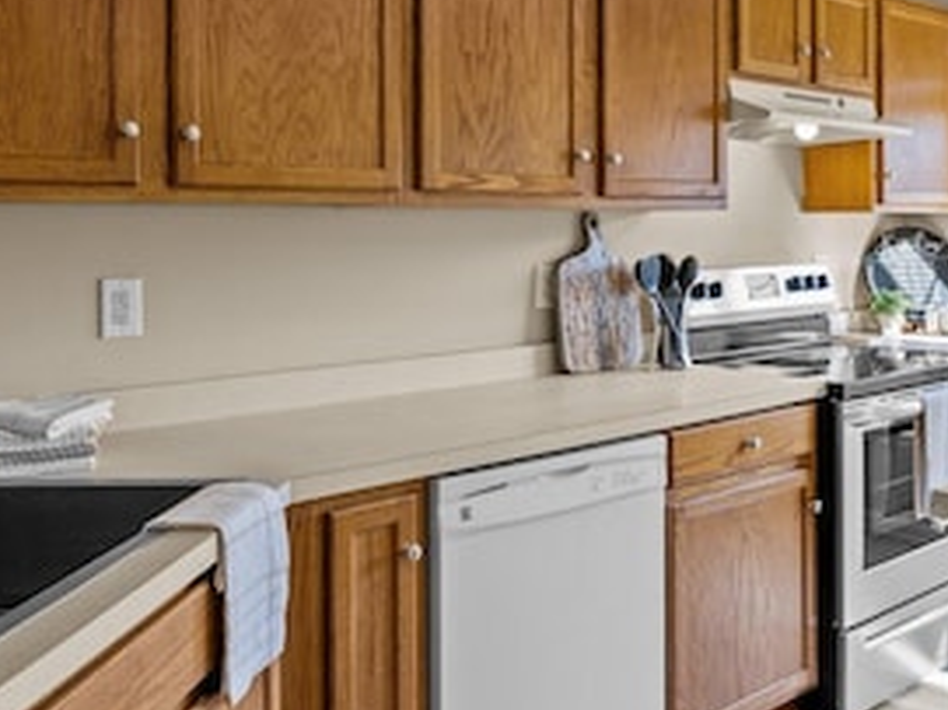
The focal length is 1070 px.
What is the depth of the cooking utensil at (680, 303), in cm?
313.5
